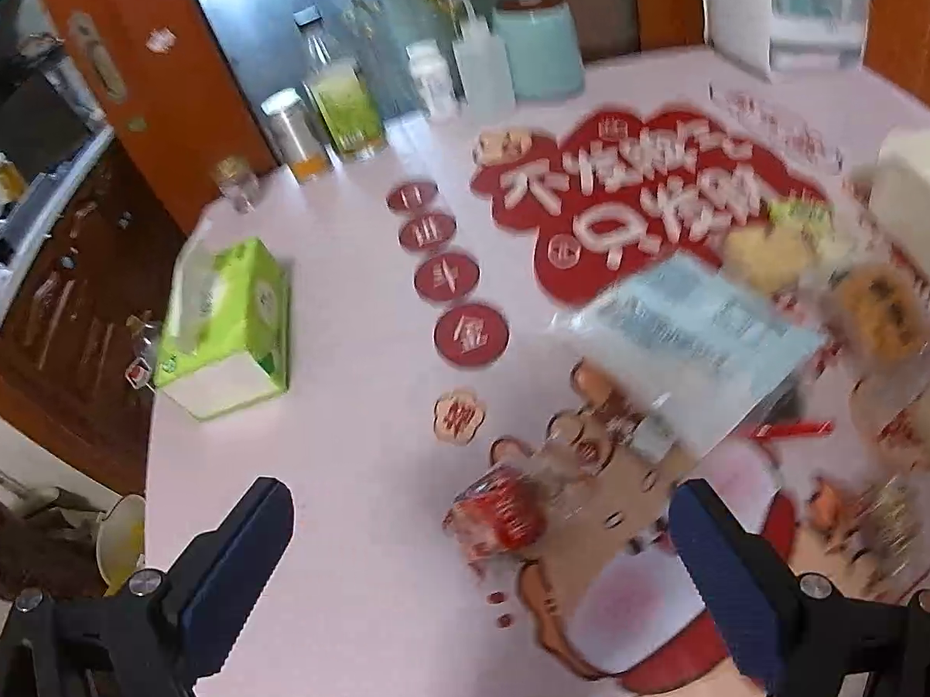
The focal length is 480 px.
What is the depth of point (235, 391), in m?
0.334
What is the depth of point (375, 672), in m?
0.222
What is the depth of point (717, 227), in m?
0.361
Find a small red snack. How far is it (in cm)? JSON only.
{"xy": [494, 517], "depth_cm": 23.5}
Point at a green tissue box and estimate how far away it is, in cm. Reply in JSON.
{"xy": [236, 300], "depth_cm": 32.9}
